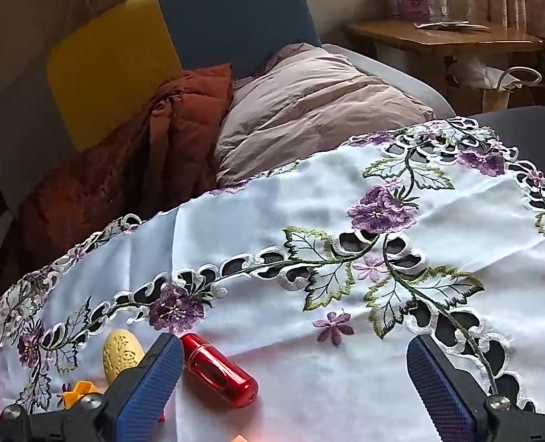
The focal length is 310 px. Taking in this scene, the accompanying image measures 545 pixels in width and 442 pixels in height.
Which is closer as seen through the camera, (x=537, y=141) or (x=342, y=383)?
(x=342, y=383)

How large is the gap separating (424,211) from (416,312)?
4.20 inches

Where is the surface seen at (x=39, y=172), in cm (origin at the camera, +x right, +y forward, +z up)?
(-72.5, 76.7, 16.7)

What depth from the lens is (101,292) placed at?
0.31 m

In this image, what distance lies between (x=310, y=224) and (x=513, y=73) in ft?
3.09

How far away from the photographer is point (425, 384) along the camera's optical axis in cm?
8.6

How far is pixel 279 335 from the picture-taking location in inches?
8.70

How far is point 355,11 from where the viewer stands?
0.97 metres

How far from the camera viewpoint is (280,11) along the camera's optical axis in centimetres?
70.4

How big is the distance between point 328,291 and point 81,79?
0.86 m

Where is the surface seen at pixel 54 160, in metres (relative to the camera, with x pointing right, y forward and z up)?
(-0.654, 0.761, 0.196)

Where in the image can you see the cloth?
[399, 351]

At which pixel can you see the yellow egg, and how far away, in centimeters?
[121,353], 21.5 centimeters

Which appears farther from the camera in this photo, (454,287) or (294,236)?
(294,236)

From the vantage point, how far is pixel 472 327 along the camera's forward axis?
17.8cm

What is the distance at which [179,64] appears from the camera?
2.367 ft

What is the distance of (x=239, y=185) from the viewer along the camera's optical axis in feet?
1.25

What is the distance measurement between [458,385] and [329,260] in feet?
0.62

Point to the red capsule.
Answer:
[221,370]

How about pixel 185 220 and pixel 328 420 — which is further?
pixel 185 220
